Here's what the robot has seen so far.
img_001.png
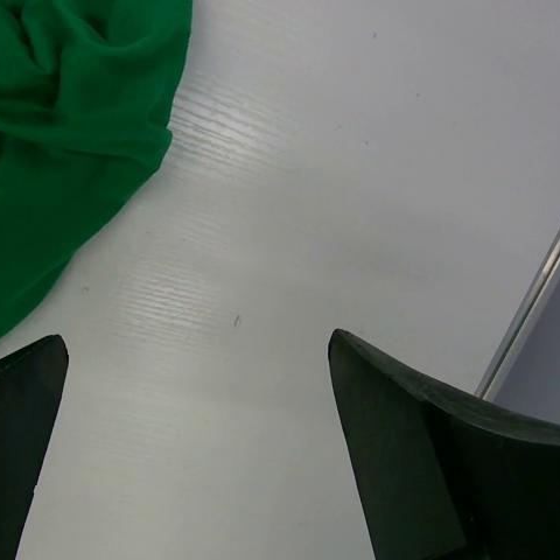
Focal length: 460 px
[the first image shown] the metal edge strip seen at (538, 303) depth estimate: 32.4 cm.
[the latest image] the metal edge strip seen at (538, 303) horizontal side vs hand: Right.
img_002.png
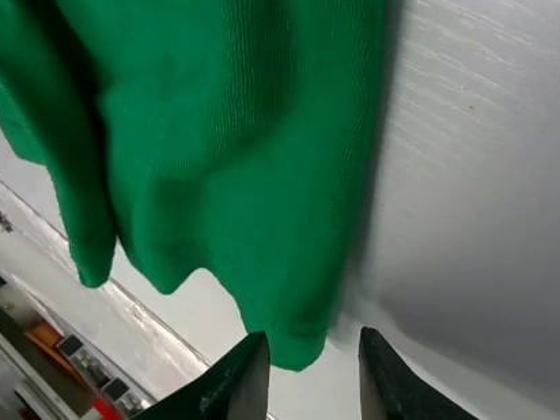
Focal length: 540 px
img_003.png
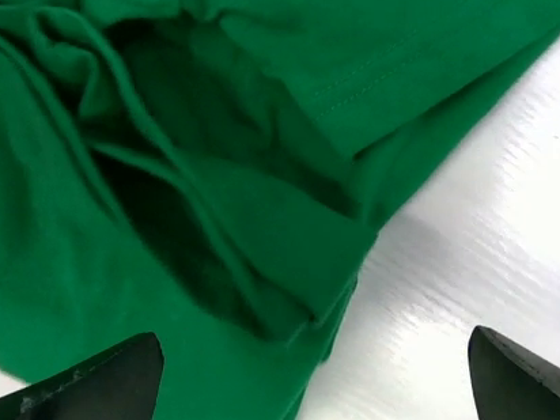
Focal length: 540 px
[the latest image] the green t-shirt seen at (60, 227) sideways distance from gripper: Left by 9.6 cm.
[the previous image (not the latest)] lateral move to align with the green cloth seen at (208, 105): Left by 2.0 cm.
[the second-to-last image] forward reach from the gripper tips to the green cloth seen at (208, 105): 1.6 cm.
